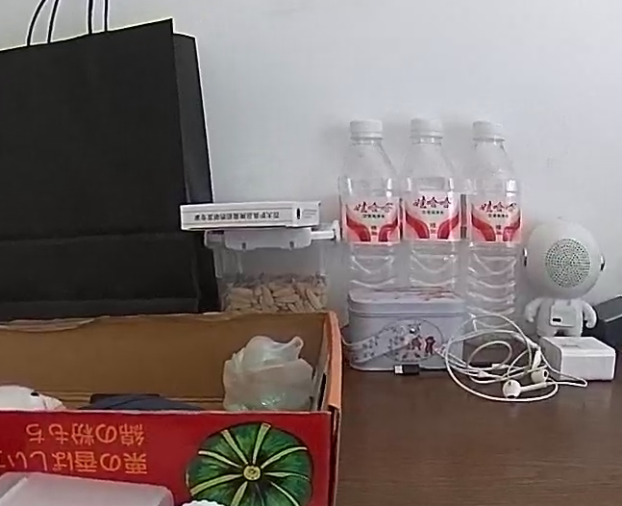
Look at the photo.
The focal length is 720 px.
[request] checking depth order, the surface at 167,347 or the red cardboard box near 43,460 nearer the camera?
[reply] red cardboard box near 43,460
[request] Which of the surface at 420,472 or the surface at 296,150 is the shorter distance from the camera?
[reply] surface at 420,472
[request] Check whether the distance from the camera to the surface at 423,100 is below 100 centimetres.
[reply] yes
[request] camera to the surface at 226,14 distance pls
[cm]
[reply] 74.7
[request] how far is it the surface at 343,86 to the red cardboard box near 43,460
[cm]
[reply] 53.9
